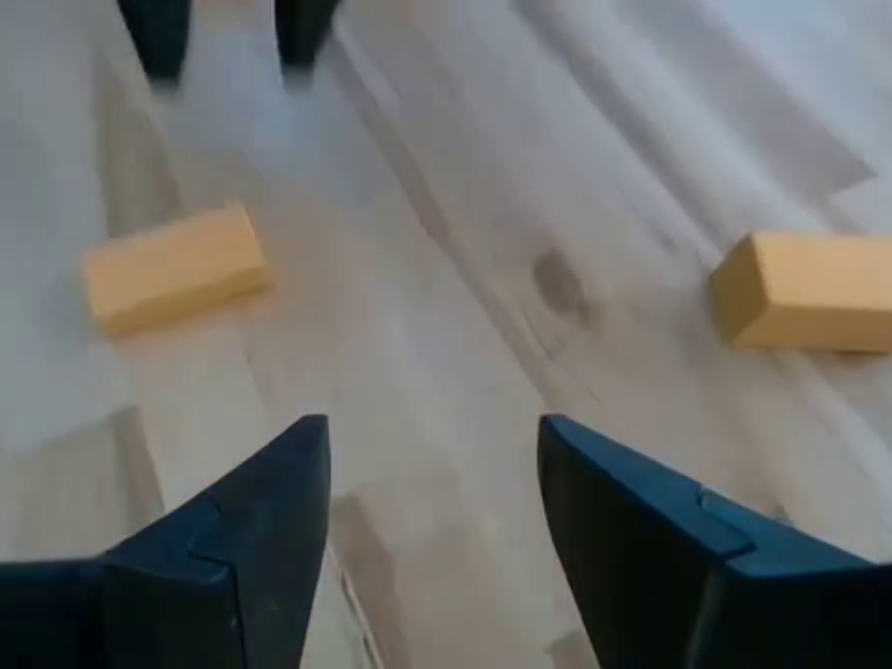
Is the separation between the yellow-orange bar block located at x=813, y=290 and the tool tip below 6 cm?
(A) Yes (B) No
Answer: B
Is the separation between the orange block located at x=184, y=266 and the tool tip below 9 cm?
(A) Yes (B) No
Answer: B
